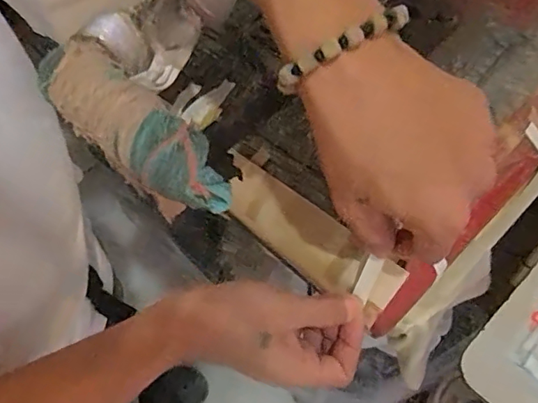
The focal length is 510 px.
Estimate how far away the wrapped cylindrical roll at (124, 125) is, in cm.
30.8
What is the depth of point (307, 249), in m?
0.384
